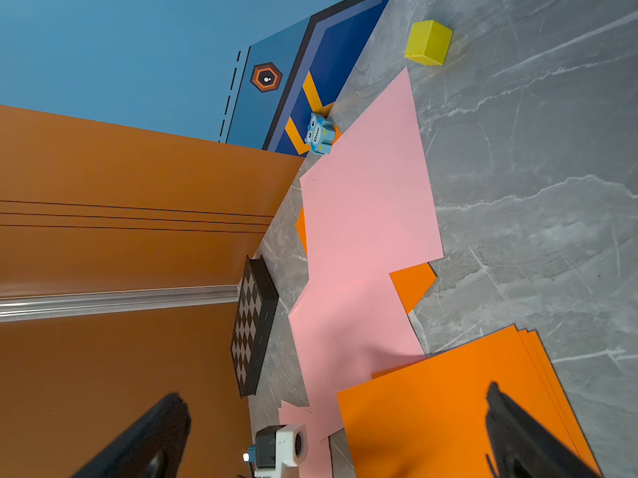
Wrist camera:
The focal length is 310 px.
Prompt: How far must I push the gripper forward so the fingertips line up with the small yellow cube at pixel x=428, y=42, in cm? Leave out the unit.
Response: 28

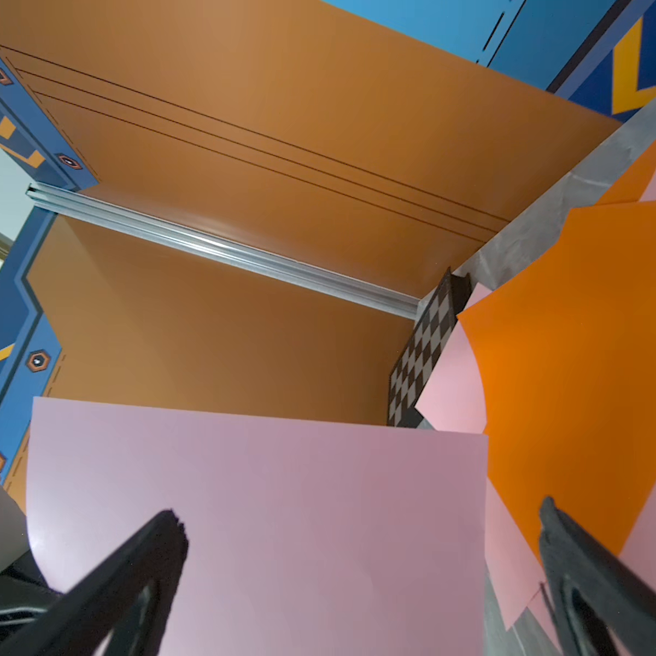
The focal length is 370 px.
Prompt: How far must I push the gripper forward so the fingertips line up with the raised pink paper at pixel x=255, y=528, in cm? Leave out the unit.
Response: 4

